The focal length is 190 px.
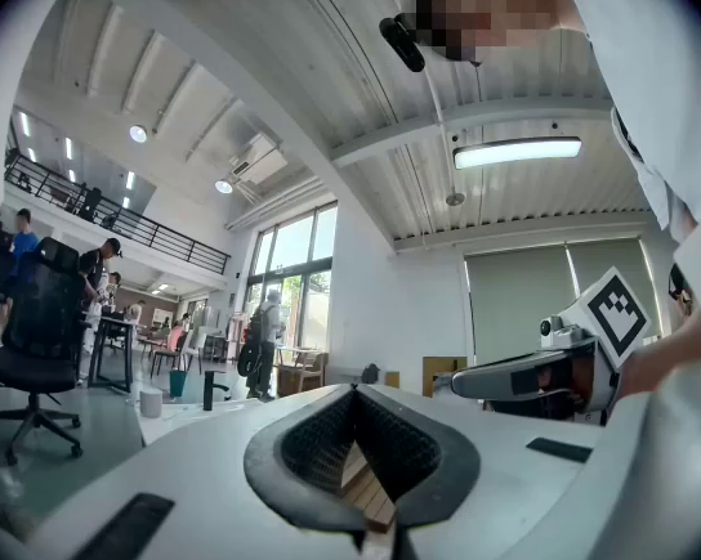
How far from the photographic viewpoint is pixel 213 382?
2.460ft

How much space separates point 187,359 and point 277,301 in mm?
2950

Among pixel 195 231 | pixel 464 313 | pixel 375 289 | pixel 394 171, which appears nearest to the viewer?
pixel 394 171

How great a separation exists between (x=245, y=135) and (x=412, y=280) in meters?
6.454

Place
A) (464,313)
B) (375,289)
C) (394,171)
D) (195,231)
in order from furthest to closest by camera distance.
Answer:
(195,231) > (375,289) > (464,313) > (394,171)

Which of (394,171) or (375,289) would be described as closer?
(394,171)

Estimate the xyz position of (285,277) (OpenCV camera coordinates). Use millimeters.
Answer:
(-1916, -85, 5559)

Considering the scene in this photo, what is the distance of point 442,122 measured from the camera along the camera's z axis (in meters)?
1.344

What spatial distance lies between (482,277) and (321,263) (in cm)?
364.7

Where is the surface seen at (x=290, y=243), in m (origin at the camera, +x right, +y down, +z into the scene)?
(-1.915, -1.166, 6.039)

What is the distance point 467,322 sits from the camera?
2708mm

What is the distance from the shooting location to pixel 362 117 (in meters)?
1.572

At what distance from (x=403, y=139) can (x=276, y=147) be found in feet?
15.149

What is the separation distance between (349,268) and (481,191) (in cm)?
276.4

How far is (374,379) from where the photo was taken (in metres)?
2.836

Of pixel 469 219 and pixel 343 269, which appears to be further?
pixel 343 269

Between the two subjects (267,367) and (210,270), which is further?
(210,270)

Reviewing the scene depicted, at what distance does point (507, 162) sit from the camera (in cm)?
174.4

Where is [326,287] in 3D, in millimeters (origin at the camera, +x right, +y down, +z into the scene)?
(-587, 188, 4732)

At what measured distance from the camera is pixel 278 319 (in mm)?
2845

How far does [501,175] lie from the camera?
1935 millimetres

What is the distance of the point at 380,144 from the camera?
64.58 inches

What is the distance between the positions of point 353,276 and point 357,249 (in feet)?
2.036
